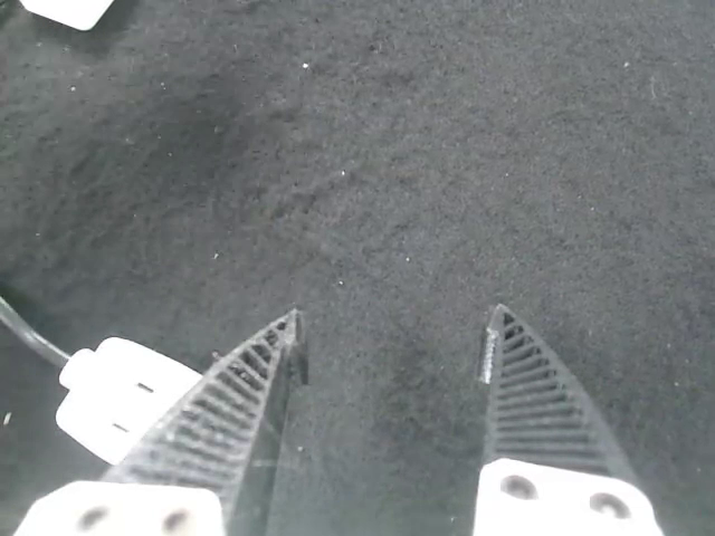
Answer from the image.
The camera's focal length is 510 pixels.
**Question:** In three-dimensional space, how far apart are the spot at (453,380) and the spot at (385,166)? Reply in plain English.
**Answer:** A string stretched from the spot at (453,380) to the spot at (385,166) would measure 7.7 centimeters.

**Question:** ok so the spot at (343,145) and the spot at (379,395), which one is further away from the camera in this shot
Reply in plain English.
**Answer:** Comparing how far the spot at (343,145) and the spot at (379,395) are from the camera, the farther is the spot at (343,145).

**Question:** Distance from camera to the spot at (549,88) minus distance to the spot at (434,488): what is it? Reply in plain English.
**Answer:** The offset in depth of the spot at (549,88) relative to the spot at (434,488) is 4.0 centimeters.

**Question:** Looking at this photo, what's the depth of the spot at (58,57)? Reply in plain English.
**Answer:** The spot at (58,57) has a depth from the camera of 18.9 centimeters.

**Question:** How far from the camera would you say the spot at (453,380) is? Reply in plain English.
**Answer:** The camera is separated from the spot at (453,380) by 16.0 centimeters.

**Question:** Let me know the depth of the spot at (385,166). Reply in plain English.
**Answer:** The spot at (385,166) is at a depth of 18.0 centimeters.

